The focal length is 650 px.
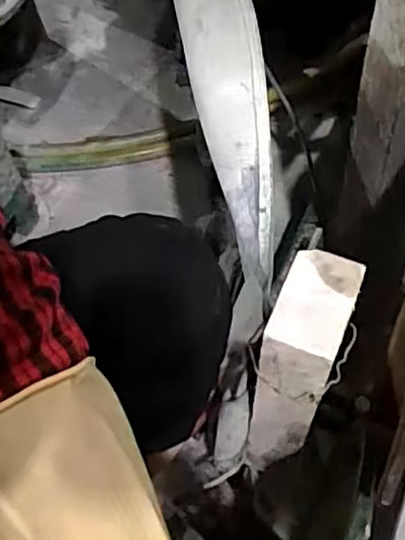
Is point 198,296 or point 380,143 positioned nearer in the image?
point 198,296

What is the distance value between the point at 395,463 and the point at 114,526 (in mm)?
167

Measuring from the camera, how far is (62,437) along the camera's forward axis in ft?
1.024

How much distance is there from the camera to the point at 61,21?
1.356 metres

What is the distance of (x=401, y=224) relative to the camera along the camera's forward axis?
87.4cm

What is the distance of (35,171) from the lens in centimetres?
123.9

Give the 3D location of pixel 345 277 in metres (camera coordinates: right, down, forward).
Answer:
(0.098, 0.004, 0.453)

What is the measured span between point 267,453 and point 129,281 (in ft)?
0.985

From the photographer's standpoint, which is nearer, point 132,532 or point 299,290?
point 132,532

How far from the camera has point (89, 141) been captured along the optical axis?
4.154ft

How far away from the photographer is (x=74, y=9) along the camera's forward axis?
1.359 m

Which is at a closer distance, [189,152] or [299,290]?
[299,290]

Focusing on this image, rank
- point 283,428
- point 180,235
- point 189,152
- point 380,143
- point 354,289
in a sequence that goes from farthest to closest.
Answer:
1. point 189,152
2. point 380,143
3. point 283,428
4. point 354,289
5. point 180,235

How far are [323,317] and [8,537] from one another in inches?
9.24

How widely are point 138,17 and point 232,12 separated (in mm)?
788

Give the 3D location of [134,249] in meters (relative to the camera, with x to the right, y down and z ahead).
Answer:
(-0.042, -0.013, 0.401)

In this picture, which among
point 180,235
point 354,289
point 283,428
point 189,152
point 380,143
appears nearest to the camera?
point 180,235

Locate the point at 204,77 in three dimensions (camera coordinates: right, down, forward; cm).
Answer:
(0.2, -19.1, 62.9)

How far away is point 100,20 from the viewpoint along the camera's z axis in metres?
1.358

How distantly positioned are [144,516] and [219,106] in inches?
15.85

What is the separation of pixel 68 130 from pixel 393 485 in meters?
1.059

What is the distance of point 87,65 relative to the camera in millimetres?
1336

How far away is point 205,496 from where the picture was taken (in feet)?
2.373
